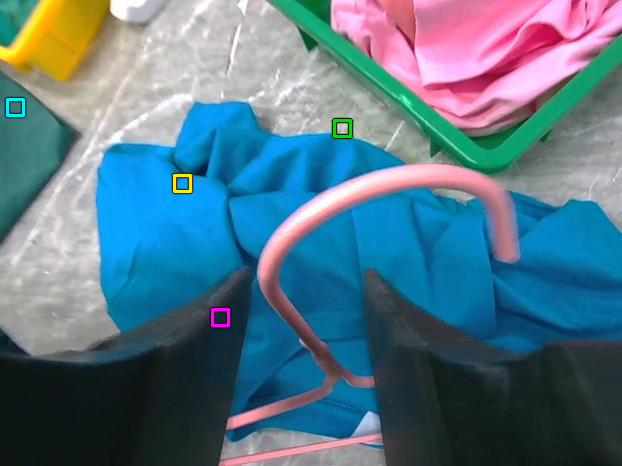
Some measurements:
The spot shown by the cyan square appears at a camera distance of 0.429 m.
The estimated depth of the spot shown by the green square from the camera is 0.320 m.
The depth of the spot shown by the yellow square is 0.260 m.
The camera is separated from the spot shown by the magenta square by 0.103 m.
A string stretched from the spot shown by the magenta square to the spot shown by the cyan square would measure 0.484 m.
